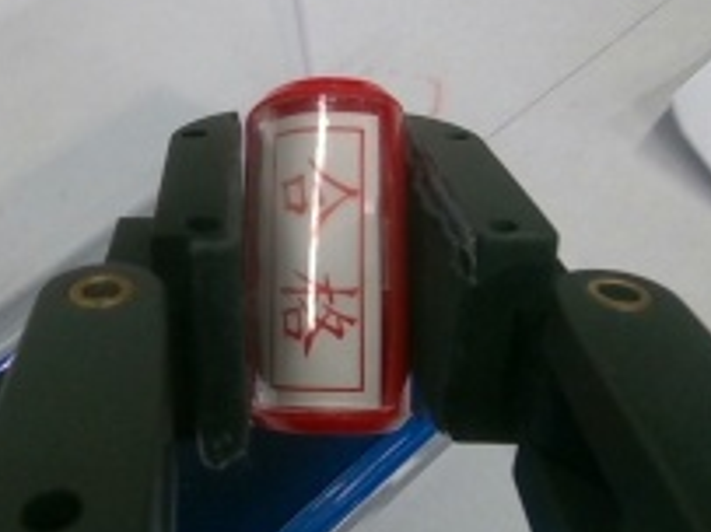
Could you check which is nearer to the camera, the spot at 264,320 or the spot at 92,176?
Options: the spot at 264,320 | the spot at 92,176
the spot at 264,320
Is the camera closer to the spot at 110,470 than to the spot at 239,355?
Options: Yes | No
Yes
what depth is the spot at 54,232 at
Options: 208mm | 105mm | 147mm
208mm
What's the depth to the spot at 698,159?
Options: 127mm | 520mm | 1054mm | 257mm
257mm
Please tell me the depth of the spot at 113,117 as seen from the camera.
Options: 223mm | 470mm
223mm
